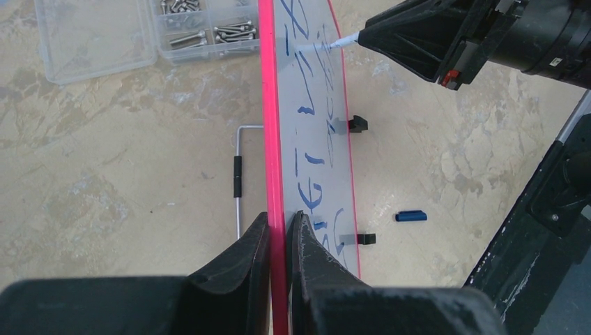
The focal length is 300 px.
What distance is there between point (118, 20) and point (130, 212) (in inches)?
9.94

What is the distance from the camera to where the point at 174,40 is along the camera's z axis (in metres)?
0.39

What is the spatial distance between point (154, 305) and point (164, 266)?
0.38 m

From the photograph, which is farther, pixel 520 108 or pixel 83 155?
pixel 520 108

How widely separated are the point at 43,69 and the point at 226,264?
443 millimetres

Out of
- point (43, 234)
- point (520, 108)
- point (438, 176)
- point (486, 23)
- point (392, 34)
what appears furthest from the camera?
point (520, 108)

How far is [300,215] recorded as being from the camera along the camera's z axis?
0.14 metres

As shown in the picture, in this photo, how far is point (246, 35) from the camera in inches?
15.87

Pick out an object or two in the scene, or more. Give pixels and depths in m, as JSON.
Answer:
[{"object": "bent metal rod", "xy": [238, 174], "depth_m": 0.385}]

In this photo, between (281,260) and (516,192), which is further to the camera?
(516,192)

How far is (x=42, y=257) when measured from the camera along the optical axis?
347mm

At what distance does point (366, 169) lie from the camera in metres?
0.41

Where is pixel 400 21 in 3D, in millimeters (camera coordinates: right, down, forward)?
(80, -119, 239)

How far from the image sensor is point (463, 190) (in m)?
0.43

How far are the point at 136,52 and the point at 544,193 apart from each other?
2.004 feet

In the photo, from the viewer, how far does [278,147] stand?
127 millimetres

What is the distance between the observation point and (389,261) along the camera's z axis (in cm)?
40.4

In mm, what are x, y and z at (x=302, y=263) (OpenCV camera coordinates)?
(1, 27, 86)
